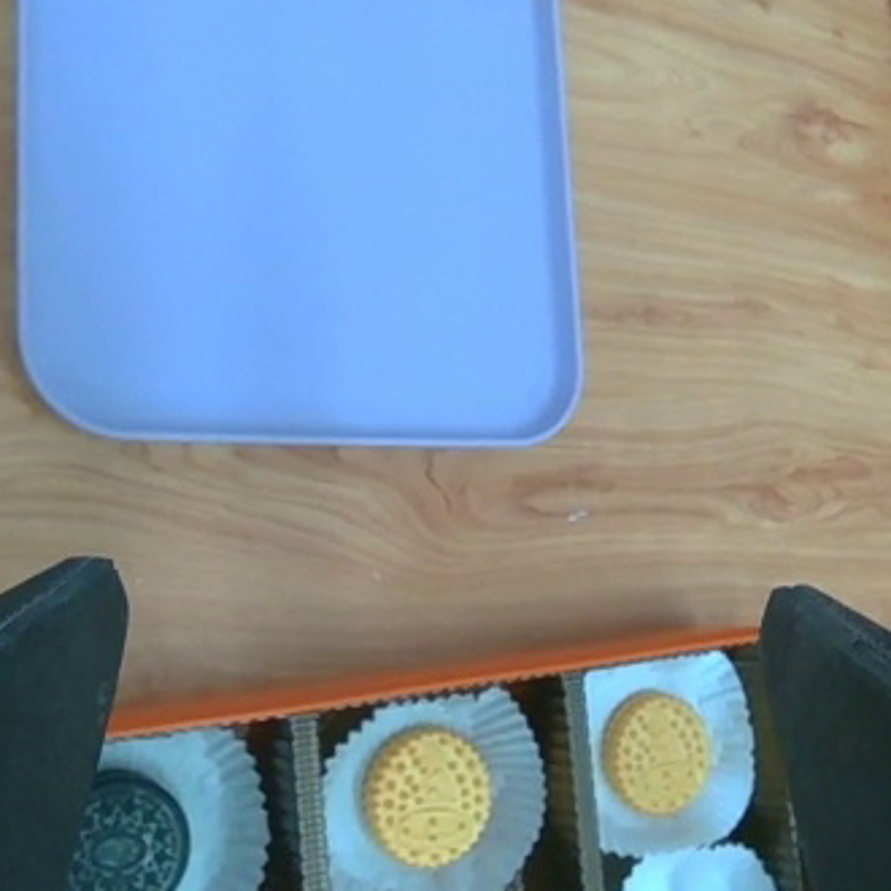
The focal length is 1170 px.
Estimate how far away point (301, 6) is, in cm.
44.5
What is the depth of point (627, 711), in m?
0.468
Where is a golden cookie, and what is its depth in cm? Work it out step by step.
Location: (427, 797)
Edges: (426, 727), (426, 868)
Apparent span = 868 - 727 = 141 px
Actual span ≈ 4.9 cm
Depth = focal length × actual span / apparent span = 1170 × 4.9 / 141 = 40.7 cm
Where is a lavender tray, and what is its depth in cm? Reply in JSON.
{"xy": [301, 193], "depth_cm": 43.6}
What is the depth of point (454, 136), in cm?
47.3
